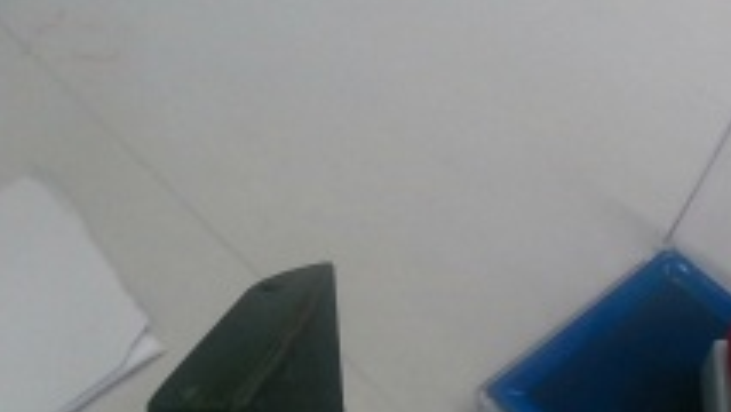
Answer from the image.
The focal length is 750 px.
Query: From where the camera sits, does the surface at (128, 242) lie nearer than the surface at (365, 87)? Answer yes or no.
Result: Yes
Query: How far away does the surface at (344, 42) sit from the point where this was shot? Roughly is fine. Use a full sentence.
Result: The camera sees the surface at (344, 42) at a depth of 36 centimeters.
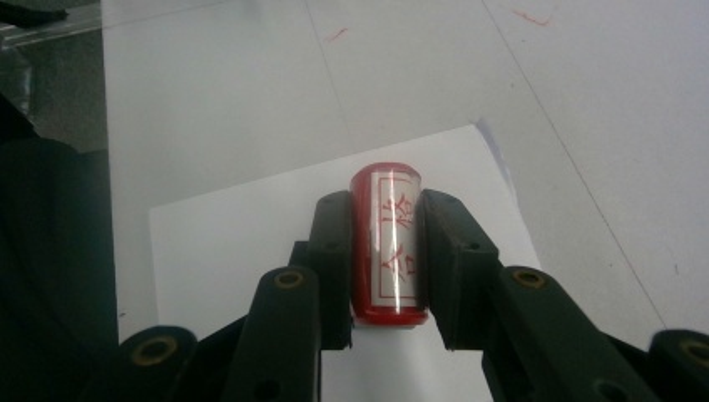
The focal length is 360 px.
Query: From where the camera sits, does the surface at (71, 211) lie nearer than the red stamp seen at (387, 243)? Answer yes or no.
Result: No
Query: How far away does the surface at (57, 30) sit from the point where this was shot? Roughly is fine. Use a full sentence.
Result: The camera sees the surface at (57, 30) at a depth of 85 centimeters.
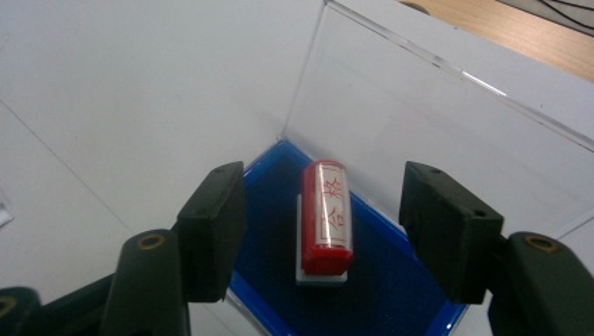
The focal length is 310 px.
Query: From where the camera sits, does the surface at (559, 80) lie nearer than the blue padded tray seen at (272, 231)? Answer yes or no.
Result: No
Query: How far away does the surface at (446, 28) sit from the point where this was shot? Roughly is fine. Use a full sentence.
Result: The camera sees the surface at (446, 28) at a depth of 26 centimeters.
